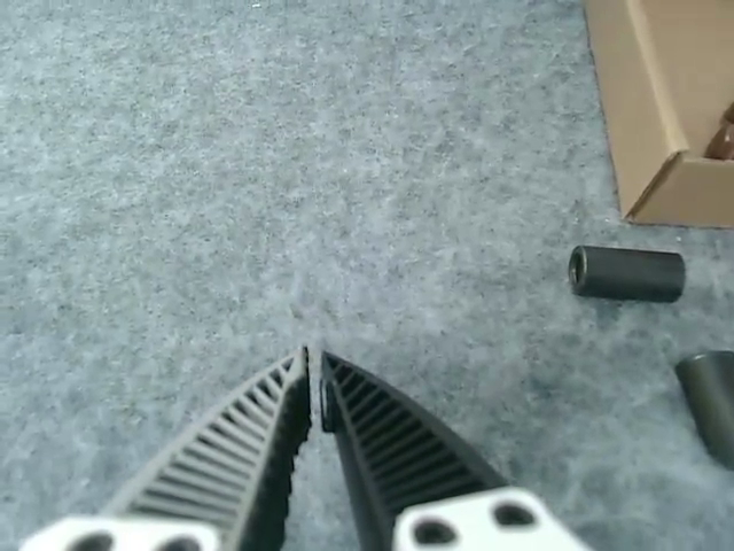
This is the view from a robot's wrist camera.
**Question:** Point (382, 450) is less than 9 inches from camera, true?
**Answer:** yes

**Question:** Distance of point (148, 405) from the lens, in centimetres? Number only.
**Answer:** 18.8

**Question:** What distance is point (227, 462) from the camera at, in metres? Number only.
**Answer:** 0.092

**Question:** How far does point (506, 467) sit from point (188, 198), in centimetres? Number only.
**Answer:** 16.9

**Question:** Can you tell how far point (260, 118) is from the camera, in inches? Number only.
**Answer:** 9.7

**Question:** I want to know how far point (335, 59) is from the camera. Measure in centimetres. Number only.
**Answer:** 26.2

